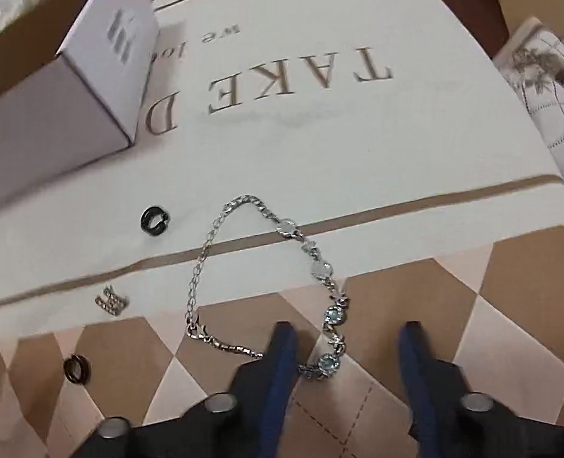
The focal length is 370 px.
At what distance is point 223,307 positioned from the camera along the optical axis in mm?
141

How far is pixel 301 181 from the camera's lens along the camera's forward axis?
15.5 cm

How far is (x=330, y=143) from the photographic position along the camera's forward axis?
0.525ft

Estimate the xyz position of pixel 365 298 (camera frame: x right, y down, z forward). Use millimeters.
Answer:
(30, 25, 130)

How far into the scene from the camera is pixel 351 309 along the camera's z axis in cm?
13.0

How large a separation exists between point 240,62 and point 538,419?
22.4 cm

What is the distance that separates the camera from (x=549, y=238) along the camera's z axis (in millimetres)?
121

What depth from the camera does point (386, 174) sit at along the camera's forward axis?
0.148m

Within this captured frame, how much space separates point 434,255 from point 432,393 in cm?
6.5

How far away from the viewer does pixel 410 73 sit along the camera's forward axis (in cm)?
16.9

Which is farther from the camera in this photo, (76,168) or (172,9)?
(172,9)

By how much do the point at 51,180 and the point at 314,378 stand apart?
0.192 m

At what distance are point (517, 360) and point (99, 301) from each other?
0.559 ft

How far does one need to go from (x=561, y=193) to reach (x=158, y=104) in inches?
8.40

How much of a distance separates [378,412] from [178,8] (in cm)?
29.6

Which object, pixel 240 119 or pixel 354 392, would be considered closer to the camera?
pixel 354 392

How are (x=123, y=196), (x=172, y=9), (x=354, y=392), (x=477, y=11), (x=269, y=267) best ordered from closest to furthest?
(x=354, y=392)
(x=269, y=267)
(x=123, y=196)
(x=172, y=9)
(x=477, y=11)

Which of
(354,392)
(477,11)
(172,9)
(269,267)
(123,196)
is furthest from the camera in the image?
(477,11)

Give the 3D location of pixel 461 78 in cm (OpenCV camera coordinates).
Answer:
(8.9, -7.9, 16.2)

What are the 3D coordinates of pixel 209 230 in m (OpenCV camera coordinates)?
(-0.031, 0.000, 0.156)

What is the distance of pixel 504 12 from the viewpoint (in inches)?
18.54

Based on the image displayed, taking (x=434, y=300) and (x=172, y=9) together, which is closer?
(x=434, y=300)

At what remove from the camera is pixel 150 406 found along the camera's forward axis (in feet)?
0.430
